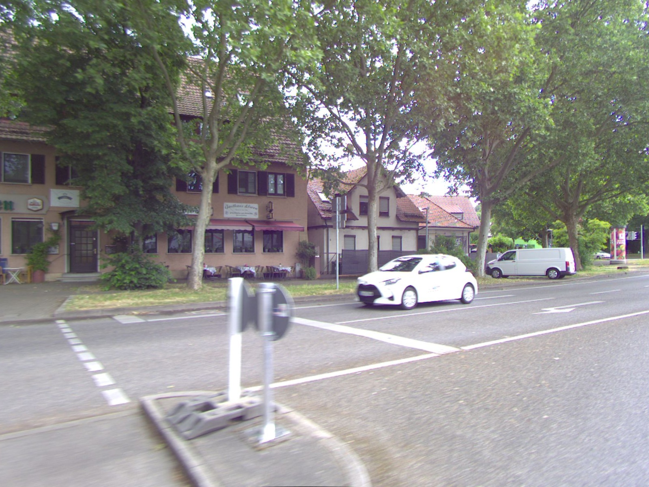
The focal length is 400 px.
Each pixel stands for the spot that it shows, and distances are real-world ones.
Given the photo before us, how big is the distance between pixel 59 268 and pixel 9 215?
3.12 meters

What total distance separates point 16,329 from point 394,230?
77.5 ft

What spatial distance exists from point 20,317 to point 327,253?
18.2 meters

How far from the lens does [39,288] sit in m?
14.9

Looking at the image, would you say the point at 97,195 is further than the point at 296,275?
No

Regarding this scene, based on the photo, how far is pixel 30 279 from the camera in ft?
58.4

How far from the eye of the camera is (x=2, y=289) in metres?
14.5

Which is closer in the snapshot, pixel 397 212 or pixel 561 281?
pixel 561 281

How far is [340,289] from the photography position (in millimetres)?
14993

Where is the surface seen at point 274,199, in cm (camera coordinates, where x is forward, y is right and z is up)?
(2355, -299, 251)

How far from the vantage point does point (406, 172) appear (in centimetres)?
2283

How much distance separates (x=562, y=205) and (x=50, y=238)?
117 feet

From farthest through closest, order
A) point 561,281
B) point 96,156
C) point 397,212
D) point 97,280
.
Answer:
1. point 397,212
2. point 561,281
3. point 97,280
4. point 96,156

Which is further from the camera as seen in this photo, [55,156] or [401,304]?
[55,156]

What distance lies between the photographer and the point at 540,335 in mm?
7139

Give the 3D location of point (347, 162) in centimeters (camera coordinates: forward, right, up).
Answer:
(2041, 113, 396)

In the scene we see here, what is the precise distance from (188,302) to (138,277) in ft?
18.5

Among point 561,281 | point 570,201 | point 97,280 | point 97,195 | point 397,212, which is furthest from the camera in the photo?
point 570,201

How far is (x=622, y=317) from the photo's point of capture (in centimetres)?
924

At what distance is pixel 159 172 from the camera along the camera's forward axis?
16621 mm

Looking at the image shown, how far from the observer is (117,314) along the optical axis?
992 centimetres

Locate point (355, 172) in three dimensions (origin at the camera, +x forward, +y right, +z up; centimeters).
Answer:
(2743, 209, 464)

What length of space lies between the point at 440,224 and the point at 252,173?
21044mm
